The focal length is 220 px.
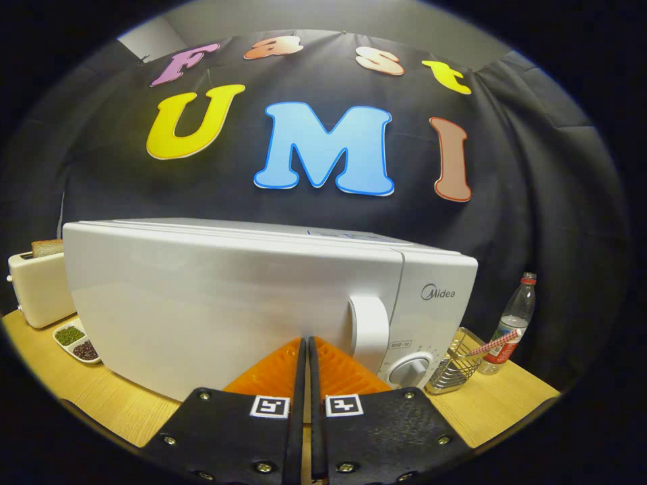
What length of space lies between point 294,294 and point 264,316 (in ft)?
0.087

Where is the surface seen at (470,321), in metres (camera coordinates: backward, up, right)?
(-0.569, -0.290, 0.493)

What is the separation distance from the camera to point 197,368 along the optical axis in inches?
5.00

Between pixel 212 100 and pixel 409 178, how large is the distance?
0.631 metres

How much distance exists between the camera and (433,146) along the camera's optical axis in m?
0.511

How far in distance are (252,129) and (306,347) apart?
1.892 feet

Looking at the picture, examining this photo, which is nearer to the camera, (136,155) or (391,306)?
(391,306)

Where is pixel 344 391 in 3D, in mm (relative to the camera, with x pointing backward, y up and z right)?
(-74, -73, 10)

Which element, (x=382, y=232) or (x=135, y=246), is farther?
(x=382, y=232)

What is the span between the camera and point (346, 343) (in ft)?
0.448

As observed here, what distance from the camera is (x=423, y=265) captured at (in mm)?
136

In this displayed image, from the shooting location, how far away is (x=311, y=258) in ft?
0.419

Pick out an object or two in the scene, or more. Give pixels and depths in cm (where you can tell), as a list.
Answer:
- toaster (40,289)
- white microwave (222,296): 12.4 cm
- plastic bottle (511,323)
- small divided dish (77,342)
- wooden desk (73,380)
- wire holder (456,367)

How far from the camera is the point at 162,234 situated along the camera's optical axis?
118 millimetres

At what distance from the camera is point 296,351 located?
0.115 metres

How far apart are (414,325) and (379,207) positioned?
1.350ft

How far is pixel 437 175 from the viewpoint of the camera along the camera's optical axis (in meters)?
0.517

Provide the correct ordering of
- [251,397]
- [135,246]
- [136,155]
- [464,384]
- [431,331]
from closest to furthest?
[251,397] < [135,246] < [431,331] < [464,384] < [136,155]
